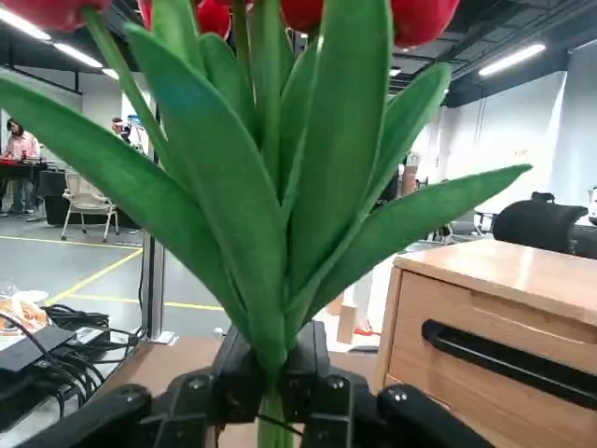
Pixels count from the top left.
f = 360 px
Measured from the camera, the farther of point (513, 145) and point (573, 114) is point (513, 145).
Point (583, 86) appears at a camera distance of 434 centimetres.
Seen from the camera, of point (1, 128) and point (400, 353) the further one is point (1, 128).
